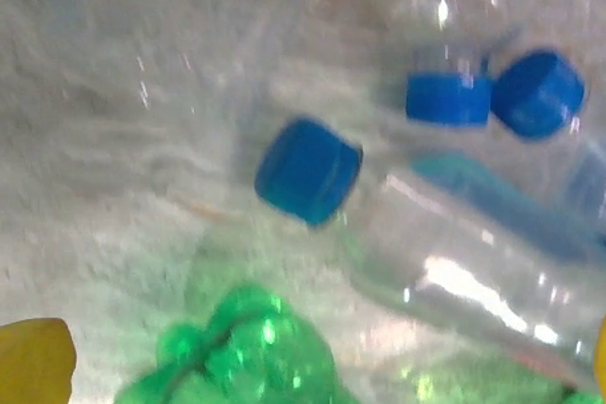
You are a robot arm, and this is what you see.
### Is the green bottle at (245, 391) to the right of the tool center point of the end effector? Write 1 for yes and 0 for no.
0

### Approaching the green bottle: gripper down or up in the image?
down

